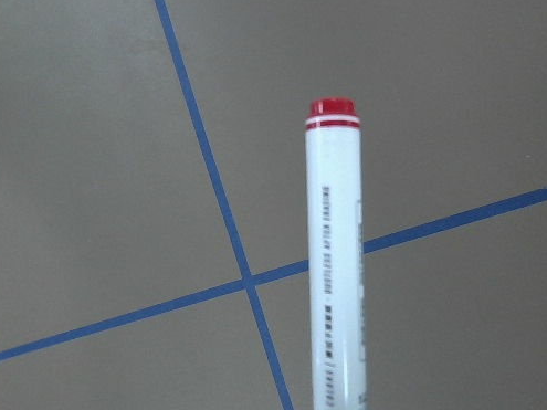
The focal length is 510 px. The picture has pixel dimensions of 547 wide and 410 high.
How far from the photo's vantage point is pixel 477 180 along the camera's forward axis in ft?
1.323

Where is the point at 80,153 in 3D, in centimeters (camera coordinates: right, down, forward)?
(-20.4, -5.5, 55.5)

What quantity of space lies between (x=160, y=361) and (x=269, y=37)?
0.341m

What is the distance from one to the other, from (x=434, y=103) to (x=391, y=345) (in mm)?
209

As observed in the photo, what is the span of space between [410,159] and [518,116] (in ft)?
0.291

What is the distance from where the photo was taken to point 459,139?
16.01 inches

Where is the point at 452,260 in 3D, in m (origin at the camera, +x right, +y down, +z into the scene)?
(0.147, 0.046, 0.415)

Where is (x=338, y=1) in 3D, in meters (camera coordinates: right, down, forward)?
(0.056, -0.174, 0.437)

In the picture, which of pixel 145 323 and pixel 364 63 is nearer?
pixel 364 63

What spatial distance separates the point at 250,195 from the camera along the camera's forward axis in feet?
1.583

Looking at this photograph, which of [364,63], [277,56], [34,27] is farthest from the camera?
[34,27]

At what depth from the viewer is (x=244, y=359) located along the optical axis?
0.497 m

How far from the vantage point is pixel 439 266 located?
16.52 inches

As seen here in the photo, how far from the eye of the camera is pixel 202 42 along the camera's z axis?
0.490 m

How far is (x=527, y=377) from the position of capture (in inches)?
15.68

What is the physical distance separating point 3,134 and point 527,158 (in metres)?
0.543

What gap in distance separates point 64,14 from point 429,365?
19.69 inches

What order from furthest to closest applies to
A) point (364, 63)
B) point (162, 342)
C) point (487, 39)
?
point (162, 342), point (364, 63), point (487, 39)

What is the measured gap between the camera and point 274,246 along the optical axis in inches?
18.77

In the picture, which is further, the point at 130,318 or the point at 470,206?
the point at 130,318

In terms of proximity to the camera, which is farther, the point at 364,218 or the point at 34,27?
the point at 34,27

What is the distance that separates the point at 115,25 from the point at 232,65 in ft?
0.457

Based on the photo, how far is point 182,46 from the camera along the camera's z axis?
499 millimetres
